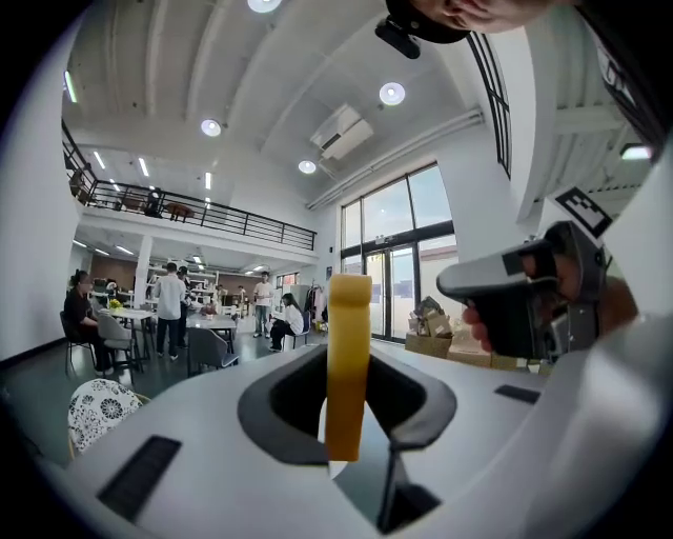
For this image, determine the depth of pixel (433, 240). Round it.
About 10 ft from the camera.
How long would a straight line from pixel (284, 280) to pixel (264, 256) be? Round it.
Estimated: 12 ft.
What distance is pixel (314, 286) from the camera at? Round it.
Looks like 16 ft.
Between pixel (200, 221) and pixel (369, 228), how far is it? Round it.
They're about 17 ft apart.
Next: pixel (264, 256) or pixel (284, 280), which is closer to the camera?
That's pixel (264, 256).
Pixel (314, 286) from pixel (387, 174), distance? Round it.
It's about 13 ft.
How far into the scene is pixel (200, 221), counting from the camera? Round it.
Approximately 12 ft.
